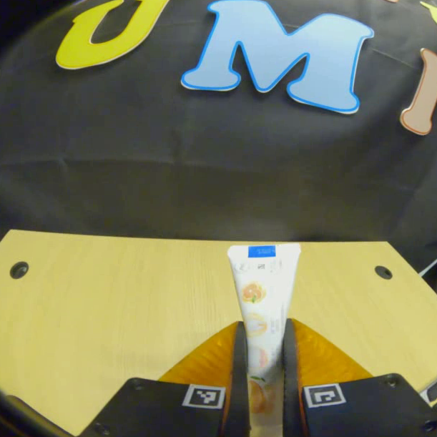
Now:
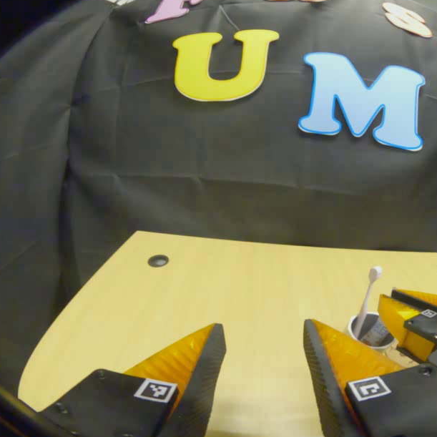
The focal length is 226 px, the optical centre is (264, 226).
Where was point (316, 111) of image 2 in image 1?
[208, 62]
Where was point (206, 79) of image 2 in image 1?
[86, 45]
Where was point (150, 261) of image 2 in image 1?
[12, 271]
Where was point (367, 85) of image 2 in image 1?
[289, 31]
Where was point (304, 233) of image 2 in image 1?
[190, 223]
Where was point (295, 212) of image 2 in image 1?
[175, 197]
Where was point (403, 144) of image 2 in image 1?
[330, 103]
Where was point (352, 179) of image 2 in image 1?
[252, 150]
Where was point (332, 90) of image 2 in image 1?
[235, 37]
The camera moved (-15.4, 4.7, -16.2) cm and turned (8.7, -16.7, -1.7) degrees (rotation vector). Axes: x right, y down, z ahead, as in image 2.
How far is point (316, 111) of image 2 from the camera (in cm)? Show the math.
In image 1: (208, 62)
Lens distortion: too large to triangulate
Depth by eye ≈ 59.6 cm
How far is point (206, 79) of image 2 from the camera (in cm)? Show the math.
In image 1: (86, 45)
Lens distortion: too large to triangulate
Depth by eye ≈ 57.7 cm
